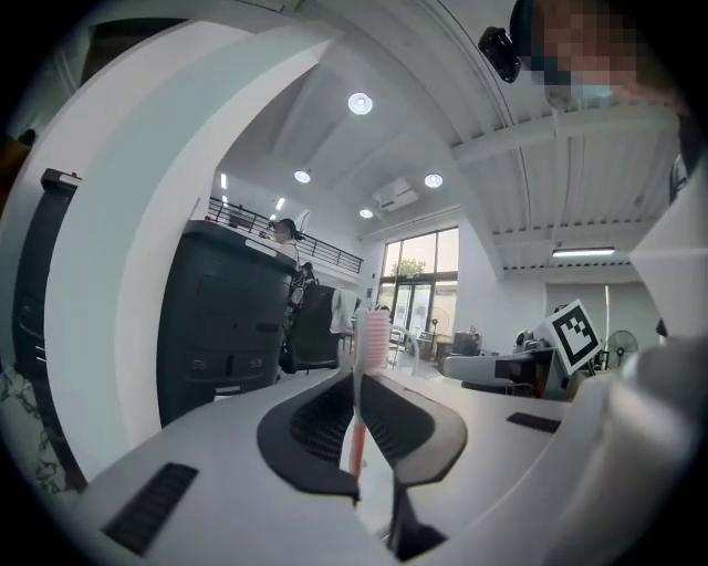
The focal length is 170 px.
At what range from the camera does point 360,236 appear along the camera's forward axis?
734.1 cm

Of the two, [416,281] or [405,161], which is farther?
[416,281]

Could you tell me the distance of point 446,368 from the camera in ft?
0.543

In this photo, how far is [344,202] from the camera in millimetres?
6384

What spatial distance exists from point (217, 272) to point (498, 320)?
518.2cm

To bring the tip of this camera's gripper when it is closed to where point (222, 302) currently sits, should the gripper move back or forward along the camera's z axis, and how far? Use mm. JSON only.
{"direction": "forward", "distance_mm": 390}

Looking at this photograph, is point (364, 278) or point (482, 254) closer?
point (482, 254)

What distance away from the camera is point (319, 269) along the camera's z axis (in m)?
6.291

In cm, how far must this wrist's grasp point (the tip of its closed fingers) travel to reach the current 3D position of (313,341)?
105.4

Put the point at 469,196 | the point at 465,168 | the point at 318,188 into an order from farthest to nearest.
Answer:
the point at 318,188, the point at 469,196, the point at 465,168

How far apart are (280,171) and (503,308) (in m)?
7.935

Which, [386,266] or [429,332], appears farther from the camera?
[386,266]

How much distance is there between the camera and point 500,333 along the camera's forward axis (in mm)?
3309

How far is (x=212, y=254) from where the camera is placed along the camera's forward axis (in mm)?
467

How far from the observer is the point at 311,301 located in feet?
3.342

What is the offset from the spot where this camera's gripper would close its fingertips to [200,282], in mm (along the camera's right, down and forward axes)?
(-513, -63, 328)

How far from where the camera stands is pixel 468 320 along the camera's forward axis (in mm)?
3980

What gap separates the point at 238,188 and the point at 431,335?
7904 mm

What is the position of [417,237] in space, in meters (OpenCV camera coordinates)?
(2.489, -1.883, 6.148)

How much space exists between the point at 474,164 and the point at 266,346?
2.464m

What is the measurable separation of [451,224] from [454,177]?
172.64 inches

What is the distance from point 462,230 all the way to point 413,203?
2.123m

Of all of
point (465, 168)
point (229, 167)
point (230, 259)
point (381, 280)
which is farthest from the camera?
point (381, 280)

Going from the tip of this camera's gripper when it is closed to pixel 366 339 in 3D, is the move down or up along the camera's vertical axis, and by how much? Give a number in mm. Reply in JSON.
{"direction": "up", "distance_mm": 24}

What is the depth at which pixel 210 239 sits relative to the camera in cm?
44.7

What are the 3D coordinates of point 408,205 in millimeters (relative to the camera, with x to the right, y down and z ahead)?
(2100, -3076, 5859)

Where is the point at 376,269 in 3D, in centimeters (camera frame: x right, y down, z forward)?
(96.9, -68.2, 701.2)
